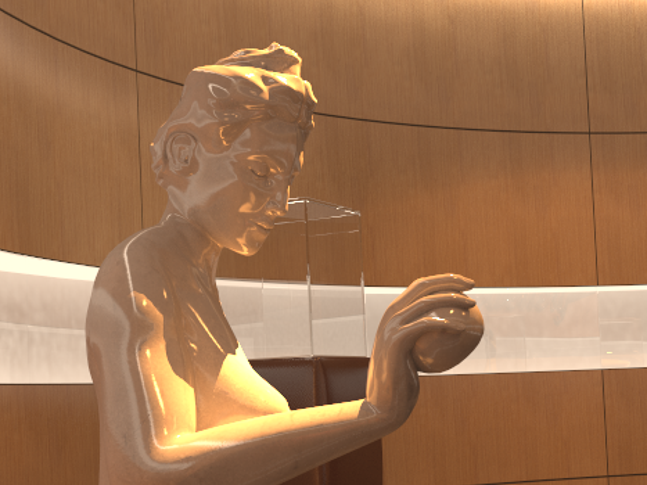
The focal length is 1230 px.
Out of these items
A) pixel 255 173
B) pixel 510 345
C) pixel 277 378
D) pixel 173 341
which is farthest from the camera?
pixel 510 345

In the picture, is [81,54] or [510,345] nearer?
[81,54]

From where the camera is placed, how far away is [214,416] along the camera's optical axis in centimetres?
146

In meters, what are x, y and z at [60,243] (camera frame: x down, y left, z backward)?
(0.00, 0.87, -4.01)

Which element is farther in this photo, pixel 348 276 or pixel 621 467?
pixel 621 467

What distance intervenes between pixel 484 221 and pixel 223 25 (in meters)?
1.62

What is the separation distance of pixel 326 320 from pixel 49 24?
52.8 inches

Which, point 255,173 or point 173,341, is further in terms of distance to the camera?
point 255,173

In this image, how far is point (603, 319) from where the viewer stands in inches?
237

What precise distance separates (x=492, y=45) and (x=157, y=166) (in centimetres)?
458

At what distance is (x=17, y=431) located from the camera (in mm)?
3638

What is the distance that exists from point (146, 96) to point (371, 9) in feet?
4.88

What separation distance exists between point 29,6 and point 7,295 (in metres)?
0.96

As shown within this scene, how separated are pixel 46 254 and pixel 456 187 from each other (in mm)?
2440

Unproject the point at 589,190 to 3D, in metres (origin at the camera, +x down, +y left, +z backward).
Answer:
(-0.25, -1.29, -6.10)

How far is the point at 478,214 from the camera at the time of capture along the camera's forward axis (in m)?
5.86

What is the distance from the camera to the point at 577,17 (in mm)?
6196

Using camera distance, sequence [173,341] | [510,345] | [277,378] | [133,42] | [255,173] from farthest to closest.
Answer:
1. [510,345]
2. [133,42]
3. [277,378]
4. [255,173]
5. [173,341]

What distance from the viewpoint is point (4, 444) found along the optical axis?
11.7 feet

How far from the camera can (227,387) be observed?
58.0 inches

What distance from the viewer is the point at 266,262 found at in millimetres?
3931

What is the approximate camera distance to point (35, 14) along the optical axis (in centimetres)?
400

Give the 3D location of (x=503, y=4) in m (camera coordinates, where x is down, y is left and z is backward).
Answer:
(-1.13, -0.86, -6.07)
